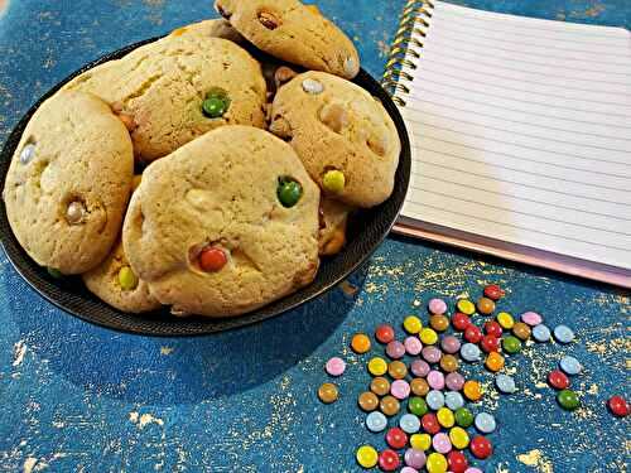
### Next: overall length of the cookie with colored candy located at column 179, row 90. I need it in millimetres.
82

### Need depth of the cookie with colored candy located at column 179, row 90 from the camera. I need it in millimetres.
320

